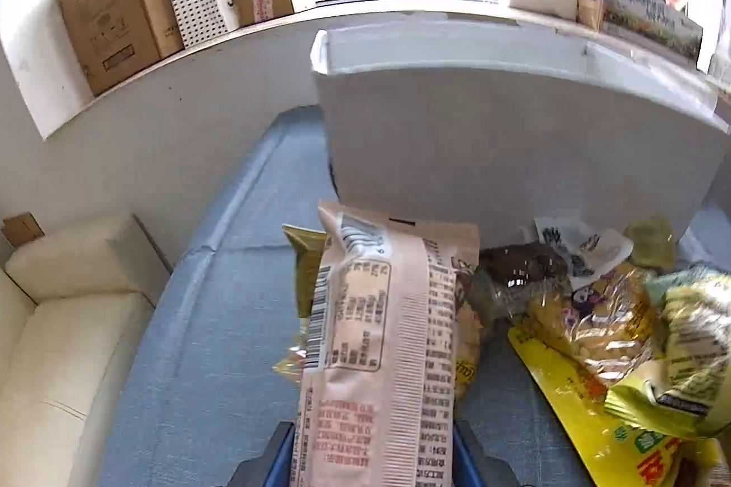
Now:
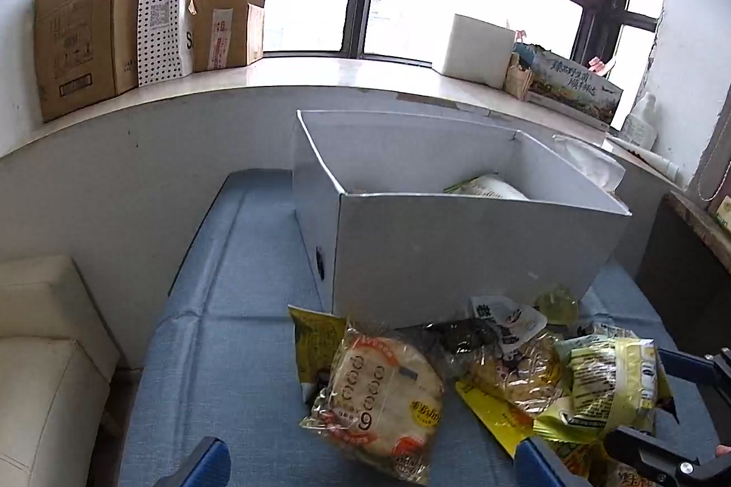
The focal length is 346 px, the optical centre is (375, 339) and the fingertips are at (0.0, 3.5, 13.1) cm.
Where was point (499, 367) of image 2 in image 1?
[566, 310]
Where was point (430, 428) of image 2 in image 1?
[456, 386]
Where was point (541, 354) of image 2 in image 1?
[626, 296]
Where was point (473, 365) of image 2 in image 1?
[531, 306]
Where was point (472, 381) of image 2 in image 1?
[530, 327]
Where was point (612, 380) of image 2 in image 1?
[724, 340]
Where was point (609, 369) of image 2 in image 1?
[721, 322]
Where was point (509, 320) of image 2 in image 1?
[585, 247]
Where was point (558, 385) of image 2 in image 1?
[647, 342]
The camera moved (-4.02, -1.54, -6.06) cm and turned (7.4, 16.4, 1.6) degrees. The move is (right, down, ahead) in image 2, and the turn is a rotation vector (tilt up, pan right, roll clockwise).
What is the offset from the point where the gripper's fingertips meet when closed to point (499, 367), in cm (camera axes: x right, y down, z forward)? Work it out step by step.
Match in image 1: (566, 310)
Lens distortion: too large to triangulate
Depth by eye ≈ 23.3 cm
Right of the camera ≈ 8.8 cm
Down from the camera ≈ 2.0 cm
Offset = (right, down, depth) − fingertips = (8.8, 2.0, 23.3) − (0.0, 3.5, 13.1) = (8.8, -1.5, 10.2) cm
If I closed now, would that point be between the fingertips? no
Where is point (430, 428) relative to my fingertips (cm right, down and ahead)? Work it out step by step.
Match in image 1: (456, 386)
Lens distortion: small
Without the rotation = (456, 386) rotated by (-7.4, -16.4, -1.6) degrees = (358, 430)
Shift in x = 358 − 430 = -72 px
Pixels from centre = 358 − 375 = -17 px
Depth = (focal length × move right − pixels from centre × move ahead) ÷ shift = (346 × (-4.02) − (-17) × (-6.06)) ÷ (-72) = (-1390.92 − 103.02) ÷ (-72) = -1493.94 ÷ (-72) = 20.7 cm
Right of the camera ≈ 3.4 cm
Down from the camera ≈ 5.5 cm
Offset = (right, down, depth) − fingertips = (3.4, 5.5, 20.7) − (0.0, 3.5, 13.1) = (3.4, 2.0, 7.6) cm
If I closed now, would that point be between the fingertips? no
